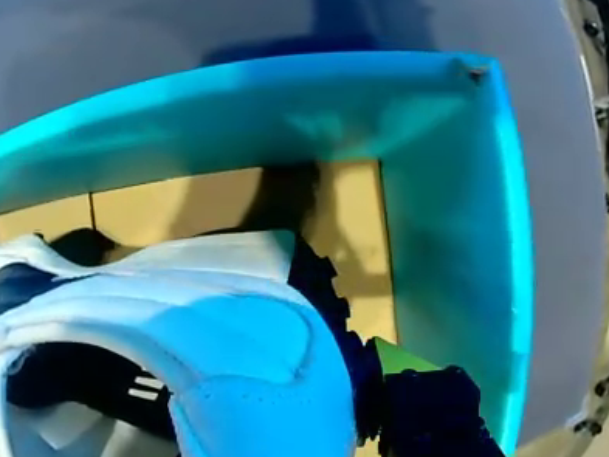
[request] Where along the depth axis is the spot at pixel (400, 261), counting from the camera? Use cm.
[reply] ~19.5 centimeters.
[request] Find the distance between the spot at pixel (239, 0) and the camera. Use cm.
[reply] ~20.5 centimeters.
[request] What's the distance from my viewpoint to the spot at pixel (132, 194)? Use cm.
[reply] ~21.1 centimeters.
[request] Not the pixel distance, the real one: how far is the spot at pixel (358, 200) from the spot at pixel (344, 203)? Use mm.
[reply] ~9 millimeters.
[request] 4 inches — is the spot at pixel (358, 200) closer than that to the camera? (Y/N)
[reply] N.
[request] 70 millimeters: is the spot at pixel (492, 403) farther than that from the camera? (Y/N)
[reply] Y.
